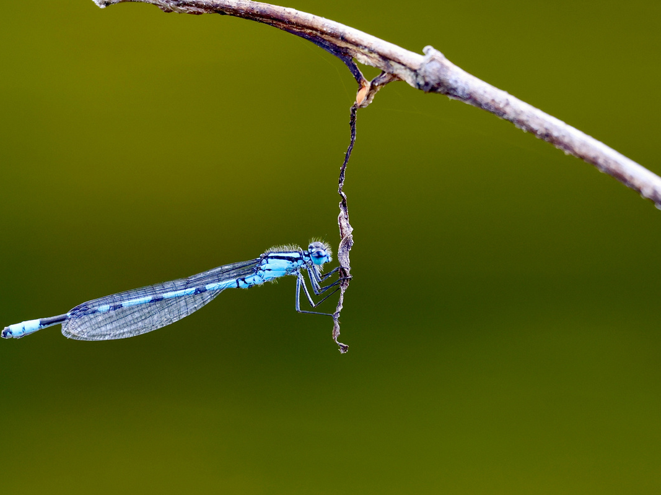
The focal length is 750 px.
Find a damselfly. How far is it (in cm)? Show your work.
Location: (189, 296)
Edges: (5, 338), (336, 268)
Apparent span = sqrt((336 - 5)**2 + (338 - 268)**2) = 338 px
Physical span ~ 3.2 cm
Distance from the camera = focal length * physical span / apparent span = 750 * 3.2 / 338 = 7.1 cm
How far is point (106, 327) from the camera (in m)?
0.071
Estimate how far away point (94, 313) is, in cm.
7.1
